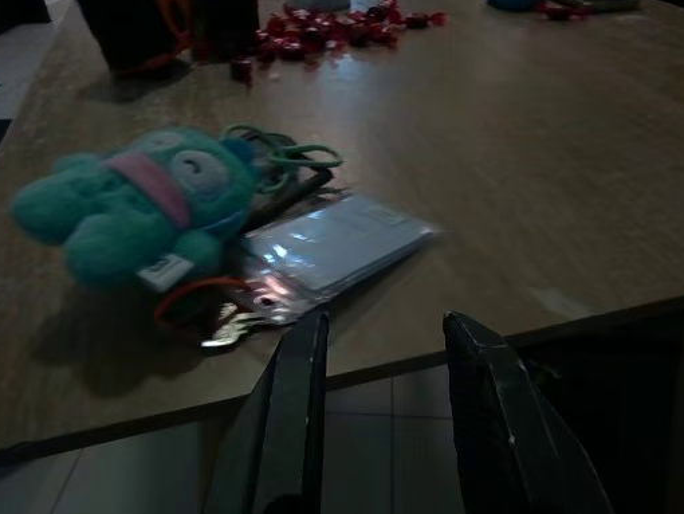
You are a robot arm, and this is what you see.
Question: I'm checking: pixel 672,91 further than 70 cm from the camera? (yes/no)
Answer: No.

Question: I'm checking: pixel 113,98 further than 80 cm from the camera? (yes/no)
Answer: No.

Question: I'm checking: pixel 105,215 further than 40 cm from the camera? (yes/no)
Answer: No.

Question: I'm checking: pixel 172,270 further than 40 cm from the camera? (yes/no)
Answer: No.

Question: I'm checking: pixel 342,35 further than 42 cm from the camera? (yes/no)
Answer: Yes.

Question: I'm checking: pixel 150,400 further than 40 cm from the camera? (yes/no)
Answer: No.

